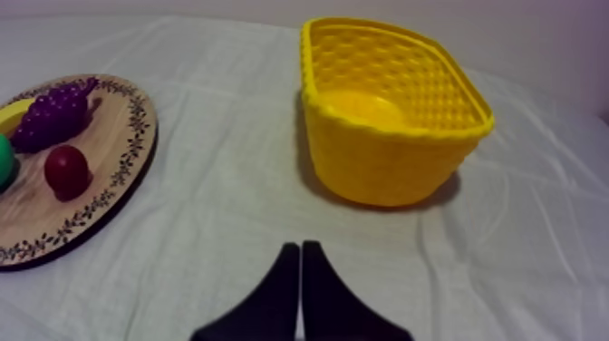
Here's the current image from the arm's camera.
### What depth does the camera see the spot at <527, 103> at in inches? Leave out the unit.
22.4

### Tell me the distance from the camera to the spot at <414, 78>. I need it in inches. Leave out the unit.
17.1

### distance from camera to the spot at <239, 109> in inches? Leave out the unit.
16.7

